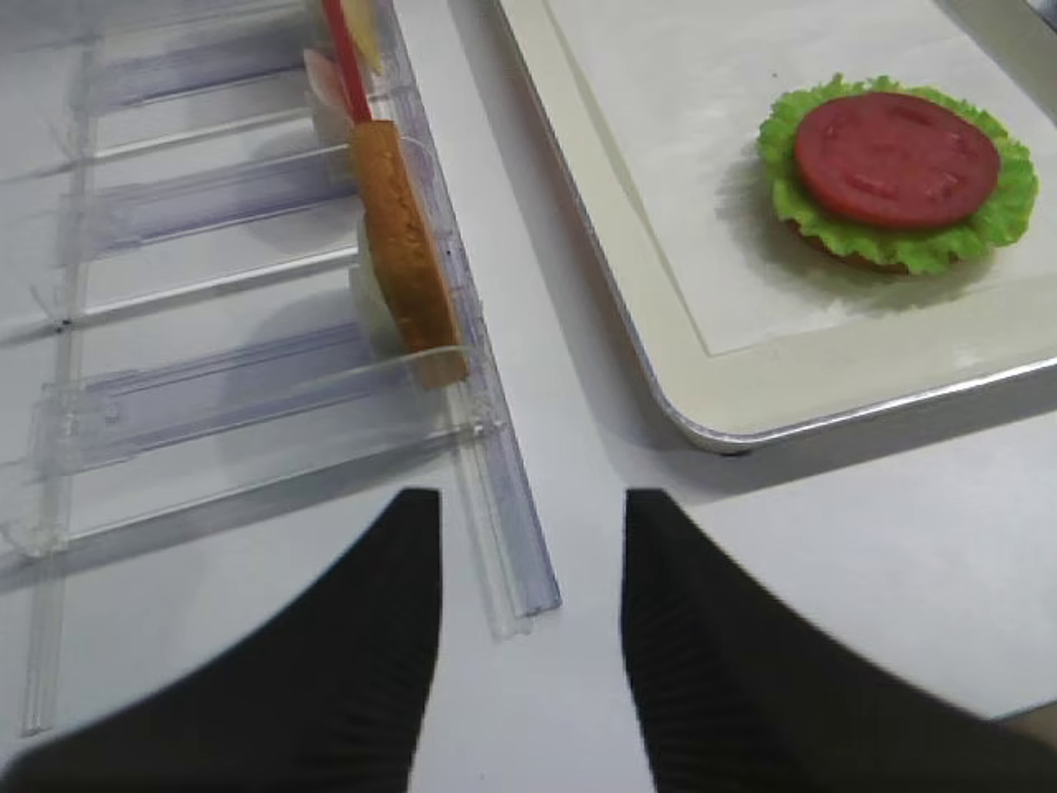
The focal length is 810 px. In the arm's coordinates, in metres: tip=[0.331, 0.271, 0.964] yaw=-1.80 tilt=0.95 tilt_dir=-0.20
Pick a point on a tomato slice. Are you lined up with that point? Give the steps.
Tomato slice: pixel (889, 161)
Going straight down, the gripper lands at: (553, 729)
Offset right in the image ≈ 0.146 m
Offset up in the image ≈ 0.213 m
Image right, in the arm's axes = (cos(yaw), sin(yaw)) = (cos(-1.80), sin(-1.80)) = (-0.227, -0.974)
Image up, in the arm's axes = (-sin(yaw), cos(yaw)) = (0.974, -0.227)
Move = offset right × image right + offset up × image up = 0.146 × (-0.227, -0.974) + 0.213 × (0.974, -0.227) = (0.174, -0.191) m
Goal = tip + move = (0.331, 0.271) + (0.174, -0.191) = (0.505, 0.080) m
Distance to move = √(0.174² + (-0.191)²) = 0.258 m
Lined up (within 0.02 m)? 0.258 ≥ 0.02, so no
